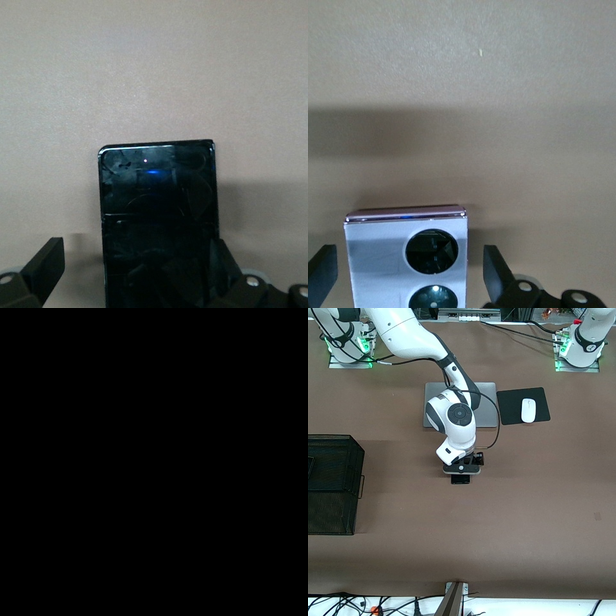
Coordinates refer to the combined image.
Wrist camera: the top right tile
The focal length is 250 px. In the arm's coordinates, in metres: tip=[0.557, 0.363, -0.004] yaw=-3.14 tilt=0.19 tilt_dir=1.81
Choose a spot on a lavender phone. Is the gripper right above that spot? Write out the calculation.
Lavender phone: at (404, 257)
Spot straight below the gripper: (410, 250)
Gap right in the image ≈ -0.003 m
Gap up in the image ≈ 0.005 m, ignoring height (the point only appears below the landing spot because of the viewpoint)
Image right, in the arm's axes = (cos(yaw), sin(yaw)) = (cos(-3.14), sin(-3.14)) = (-1.000, -0.002)
Image up, in the arm's axes = (-sin(yaw), cos(yaw)) = (0.002, -1.000)
Move = gap right * image right + gap up * image up = -0.003 * (-1.000, -0.002) + 0.005 * (0.002, -1.000) = (0.003, -0.005) m
New position = tip + move = (0.557, 0.363) + (0.003, -0.005) = (0.560, 0.358) m
Distance to move = sqrt(0.003^2 + (-0.005)^2) = 0.006 m
Lined up (within 0.02 m)? 0.006 < 0.02, so yes
